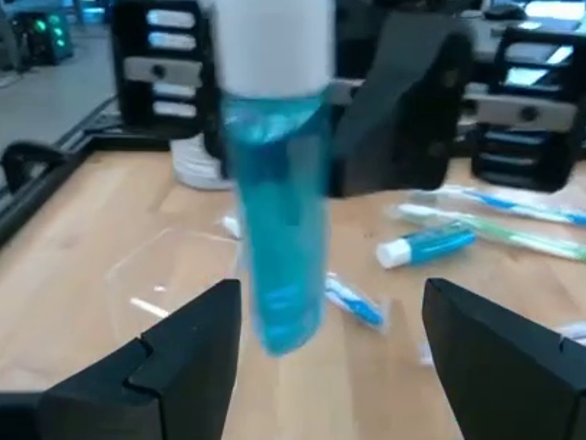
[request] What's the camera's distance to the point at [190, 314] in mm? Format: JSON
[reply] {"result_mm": 85}
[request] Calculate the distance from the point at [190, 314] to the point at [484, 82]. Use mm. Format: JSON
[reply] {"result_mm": 141}
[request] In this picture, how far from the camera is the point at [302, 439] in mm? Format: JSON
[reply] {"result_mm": 264}
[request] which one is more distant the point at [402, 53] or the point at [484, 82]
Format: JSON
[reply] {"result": "point at [484, 82]"}
